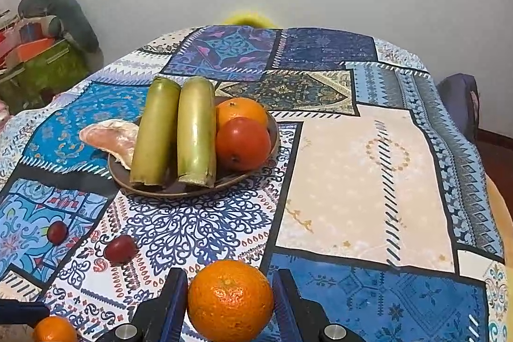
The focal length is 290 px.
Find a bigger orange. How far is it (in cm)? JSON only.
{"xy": [230, 303], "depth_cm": 10.6}
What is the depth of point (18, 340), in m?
0.17
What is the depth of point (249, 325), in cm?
10.6
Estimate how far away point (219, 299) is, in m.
0.11
